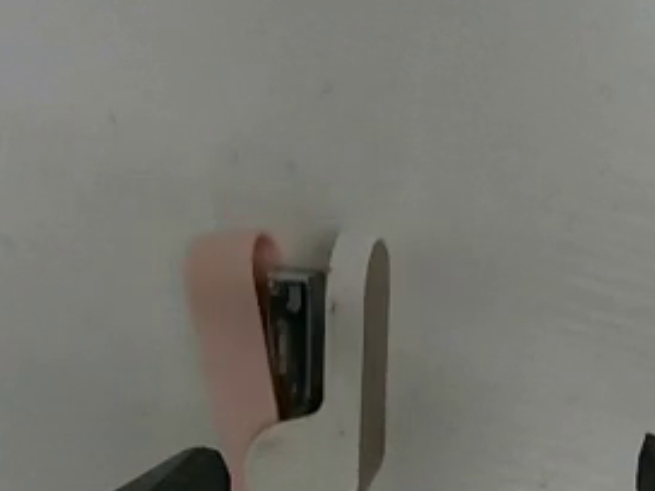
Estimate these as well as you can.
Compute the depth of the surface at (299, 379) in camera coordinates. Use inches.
I'd say 7.8 inches.

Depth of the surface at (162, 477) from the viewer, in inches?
Maybe 5.1 inches.

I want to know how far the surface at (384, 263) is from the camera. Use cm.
20.9 centimeters or so.

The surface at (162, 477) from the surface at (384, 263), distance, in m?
Roughly 0.091 meters in a straight line.

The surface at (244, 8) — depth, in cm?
Approximately 21.5 centimeters.

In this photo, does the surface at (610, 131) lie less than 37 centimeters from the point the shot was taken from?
yes

